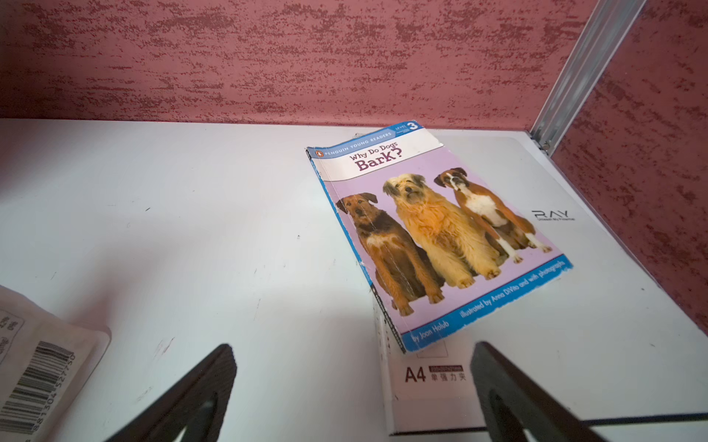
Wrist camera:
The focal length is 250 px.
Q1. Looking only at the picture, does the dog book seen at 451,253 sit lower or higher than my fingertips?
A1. Higher.

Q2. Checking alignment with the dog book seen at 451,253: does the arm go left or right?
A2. Right.

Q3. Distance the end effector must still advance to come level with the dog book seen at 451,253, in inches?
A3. 4.2 inches.

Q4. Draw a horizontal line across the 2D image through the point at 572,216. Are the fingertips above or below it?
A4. Below.

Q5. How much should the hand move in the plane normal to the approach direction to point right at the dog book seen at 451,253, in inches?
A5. 3.2 inches right and 1.1 inches down.

